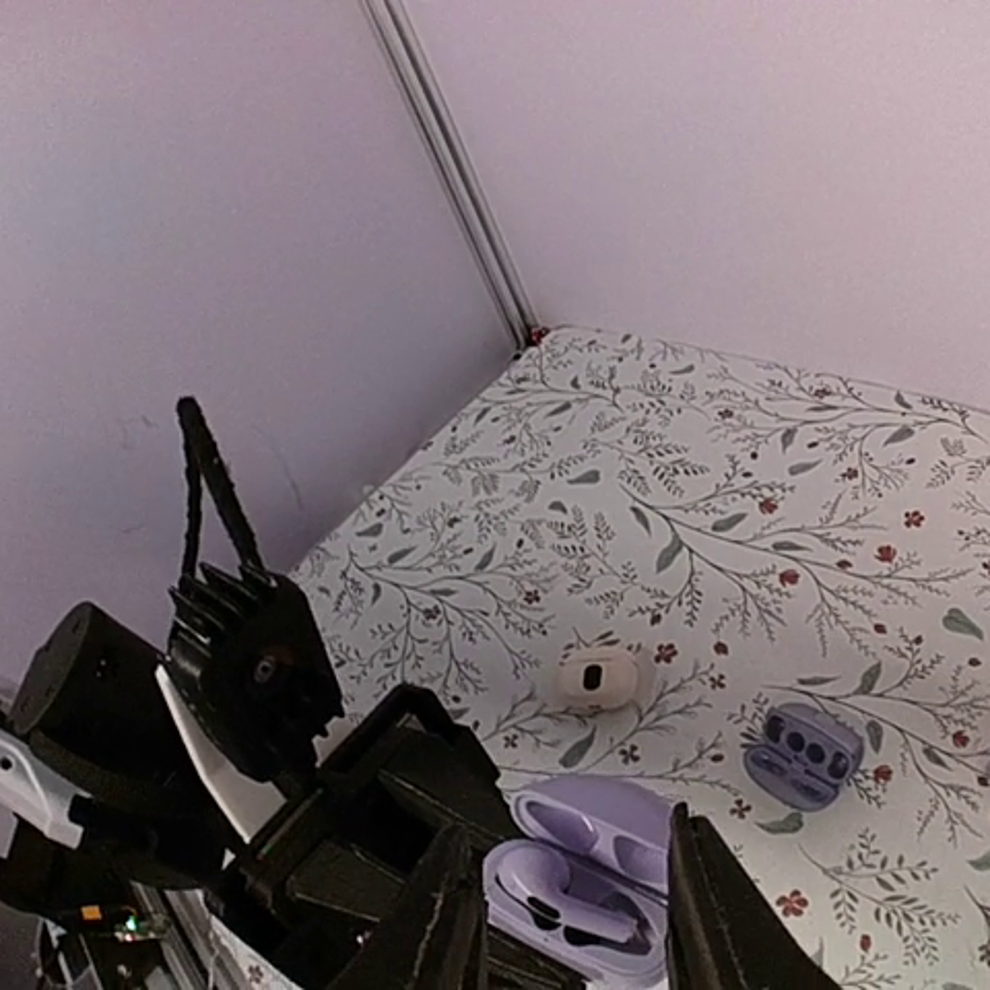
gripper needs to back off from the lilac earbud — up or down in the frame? Up.
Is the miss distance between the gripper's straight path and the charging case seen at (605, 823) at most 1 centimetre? No.
